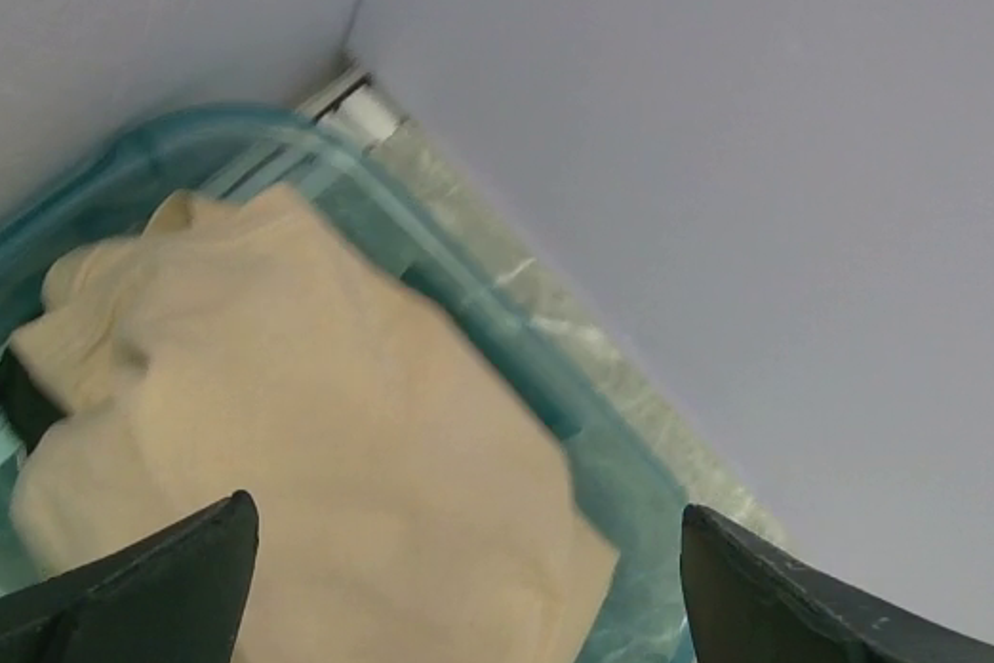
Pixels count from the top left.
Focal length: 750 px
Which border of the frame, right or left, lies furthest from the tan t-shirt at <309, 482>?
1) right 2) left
1
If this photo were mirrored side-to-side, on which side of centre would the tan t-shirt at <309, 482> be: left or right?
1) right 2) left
1
